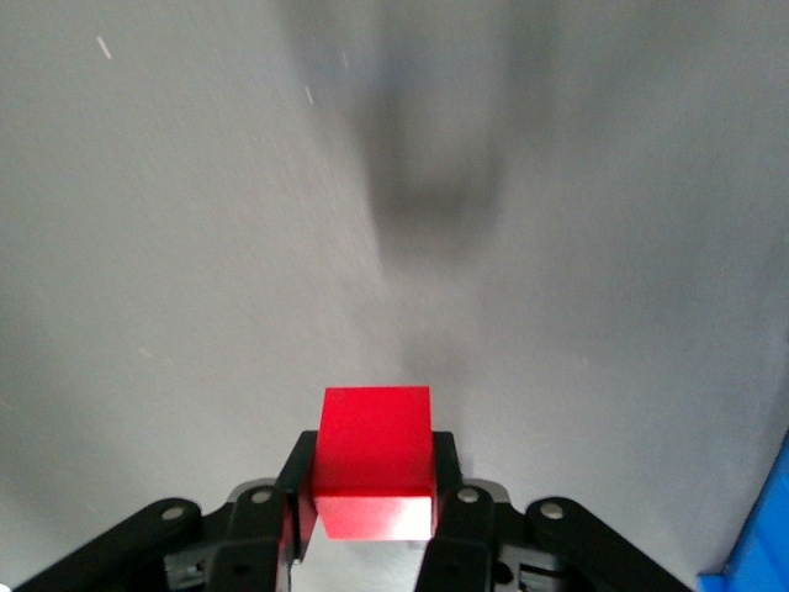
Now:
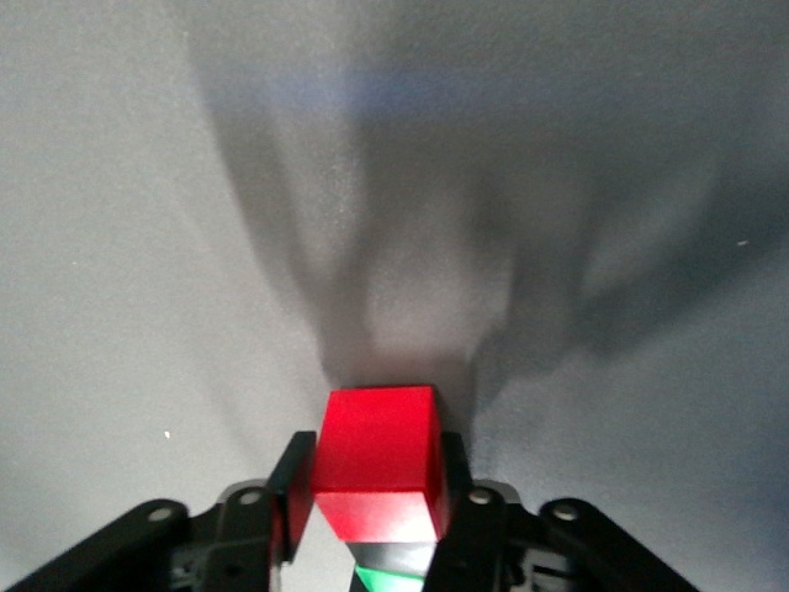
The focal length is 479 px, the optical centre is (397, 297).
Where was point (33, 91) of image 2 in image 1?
[240, 326]
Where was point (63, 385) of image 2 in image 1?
[209, 462]
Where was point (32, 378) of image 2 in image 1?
[189, 460]
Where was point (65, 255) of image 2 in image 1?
[234, 393]
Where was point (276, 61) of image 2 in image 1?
[362, 311]
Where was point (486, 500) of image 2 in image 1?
[473, 498]
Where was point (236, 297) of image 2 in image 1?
hidden
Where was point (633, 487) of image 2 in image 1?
[558, 485]
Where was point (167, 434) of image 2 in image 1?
hidden
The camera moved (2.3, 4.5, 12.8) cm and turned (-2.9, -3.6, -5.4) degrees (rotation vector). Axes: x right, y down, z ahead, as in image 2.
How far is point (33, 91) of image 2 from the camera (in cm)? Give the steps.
In image 1: (240, 326)
Lens distortion: small
With the camera's turn undone = (240, 326) rotated by (2.9, 3.6, 5.4) degrees = (272, 288)
Shift in x = 272 - 33 = 239 px
Pixels from centre = 272 - 397 = -125 px
Depth = (focal length * move right - pixels from centre * move ahead) / shift = (479 * 2.3 - (-125) * 12.8) / 239 = (1101.7 - (-1600)) / 239 = 2701.7 / 239 = 11.3 cm
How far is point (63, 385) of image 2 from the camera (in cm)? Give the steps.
In image 1: (209, 462)
Lens distortion: small
With the camera's turn undone = (209, 462) rotated by (2.9, 3.6, 5.4) degrees = (233, 416)
Shift in x = 233 - 63 = 170 px
Pixels from centre = 233 - 397 = -164 px
Depth = (focal length * move right - pixels from centre * move ahead) / shift = (479 * 2.3 - (-164) * 12.8) / 170 = (1101.7 - (-2099.2)) / 170 = 3200.9 / 170 = 18.8 cm
